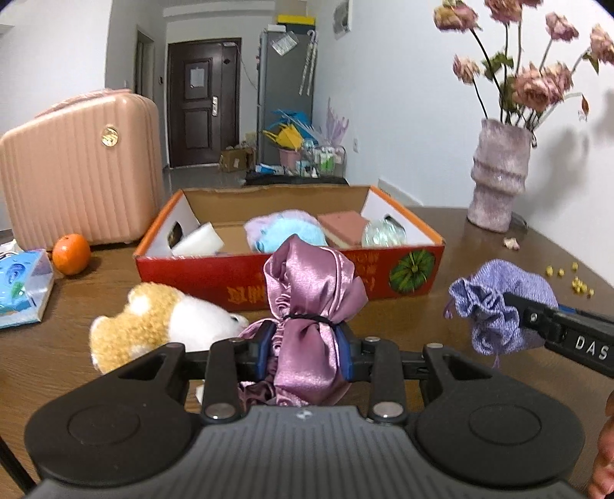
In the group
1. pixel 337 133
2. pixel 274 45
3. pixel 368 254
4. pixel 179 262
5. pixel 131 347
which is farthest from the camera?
pixel 274 45

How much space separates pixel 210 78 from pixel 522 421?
15.900 feet

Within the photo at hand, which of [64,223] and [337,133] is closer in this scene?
[64,223]

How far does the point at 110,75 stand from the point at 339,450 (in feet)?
9.80

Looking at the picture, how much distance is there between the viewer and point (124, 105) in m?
0.29

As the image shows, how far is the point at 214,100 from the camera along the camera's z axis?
3.88 meters

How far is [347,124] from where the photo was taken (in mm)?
1895

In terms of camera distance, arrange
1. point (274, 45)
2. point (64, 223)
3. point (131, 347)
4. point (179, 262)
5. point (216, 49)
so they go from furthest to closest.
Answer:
point (216, 49) > point (274, 45) > point (64, 223) > point (179, 262) > point (131, 347)

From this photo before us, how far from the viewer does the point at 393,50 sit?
45.38 inches

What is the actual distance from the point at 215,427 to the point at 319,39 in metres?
3.11

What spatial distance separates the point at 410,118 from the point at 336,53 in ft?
4.17

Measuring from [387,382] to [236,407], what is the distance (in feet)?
0.14

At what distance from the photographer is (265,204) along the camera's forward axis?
1.533ft

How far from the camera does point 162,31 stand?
2.85 metres

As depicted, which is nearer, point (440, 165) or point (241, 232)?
point (241, 232)

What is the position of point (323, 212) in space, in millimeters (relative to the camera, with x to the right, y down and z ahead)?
(30, -76, 493)

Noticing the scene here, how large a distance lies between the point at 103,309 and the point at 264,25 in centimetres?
479.3

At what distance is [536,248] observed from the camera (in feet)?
1.57

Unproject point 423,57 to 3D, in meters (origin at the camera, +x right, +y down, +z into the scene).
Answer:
(0.513, -0.868, 0.952)

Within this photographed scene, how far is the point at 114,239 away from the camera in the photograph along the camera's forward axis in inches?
14.97

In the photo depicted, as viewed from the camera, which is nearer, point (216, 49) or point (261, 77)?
point (261, 77)

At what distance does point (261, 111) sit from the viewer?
8.602ft

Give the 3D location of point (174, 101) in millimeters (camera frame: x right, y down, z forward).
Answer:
(-2073, -2446, 3699)
